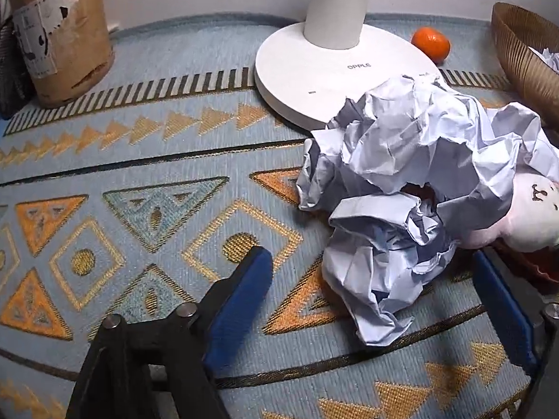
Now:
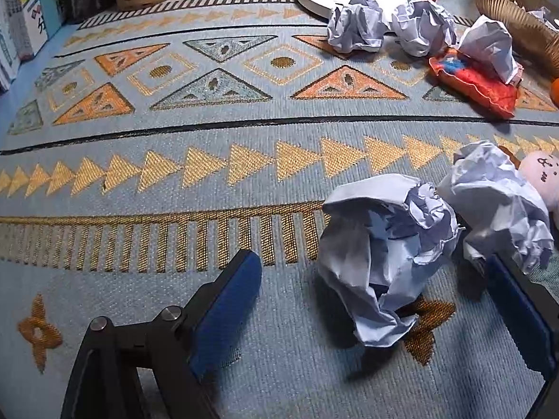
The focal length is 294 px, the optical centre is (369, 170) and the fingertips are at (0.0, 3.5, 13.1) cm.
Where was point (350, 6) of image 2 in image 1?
[333, 144]
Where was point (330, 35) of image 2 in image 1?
[302, 186]
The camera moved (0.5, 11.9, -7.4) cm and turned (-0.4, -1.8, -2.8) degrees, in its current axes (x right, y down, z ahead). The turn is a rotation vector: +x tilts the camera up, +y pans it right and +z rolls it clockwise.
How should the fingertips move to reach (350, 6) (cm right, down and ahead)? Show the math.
Match in image 1: (333, 144)
Lens distortion: too large to triangulate
Depth ≈ 20.6 cm
Right of the camera ≈ -1.5 cm
Down from the camera ≈ -12.9 cm
Offset = (right, down, depth) − fingertips = (-1.5, -12.9, 20.6) − (0.0, 3.5, 13.1) = (-1.5, -16.4, 7.5) cm
Would closing now pinch that exact spot? no
